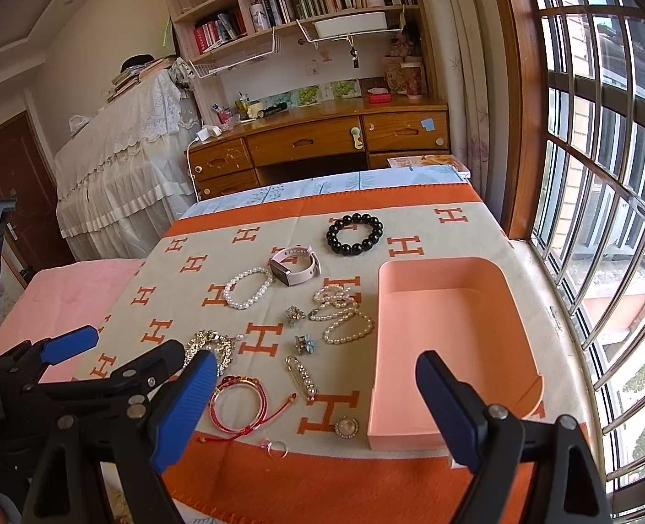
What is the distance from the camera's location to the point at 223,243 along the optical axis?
484mm

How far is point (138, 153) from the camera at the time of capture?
115.7 centimetres

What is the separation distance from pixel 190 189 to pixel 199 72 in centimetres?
65.2

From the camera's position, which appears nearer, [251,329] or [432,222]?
[251,329]

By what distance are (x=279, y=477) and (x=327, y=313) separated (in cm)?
18.1

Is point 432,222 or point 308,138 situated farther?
point 308,138

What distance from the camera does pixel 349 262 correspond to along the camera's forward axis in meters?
0.367

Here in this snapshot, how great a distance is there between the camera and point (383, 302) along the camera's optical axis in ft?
0.938

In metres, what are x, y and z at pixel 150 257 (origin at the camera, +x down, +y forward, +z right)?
(-0.013, 0.519, -0.368)

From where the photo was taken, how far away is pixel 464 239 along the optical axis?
35.4 centimetres

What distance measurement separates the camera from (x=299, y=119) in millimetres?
1018

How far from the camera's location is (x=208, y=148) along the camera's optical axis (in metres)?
1.135

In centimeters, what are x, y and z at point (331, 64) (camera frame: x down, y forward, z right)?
(-108.8, 126.3, 5.4)

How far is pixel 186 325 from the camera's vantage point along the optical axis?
33.8 cm

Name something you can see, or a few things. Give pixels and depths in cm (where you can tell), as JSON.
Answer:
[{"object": "barred window", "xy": [613, 189]}, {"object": "small ring", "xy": [276, 448]}, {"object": "round brooch", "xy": [345, 427], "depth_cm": 20.2}, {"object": "empty pink tray", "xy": [448, 336], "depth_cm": 24.7}]

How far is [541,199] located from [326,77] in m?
1.236

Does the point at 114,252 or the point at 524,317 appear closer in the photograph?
the point at 524,317

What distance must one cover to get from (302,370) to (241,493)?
13.3 centimetres
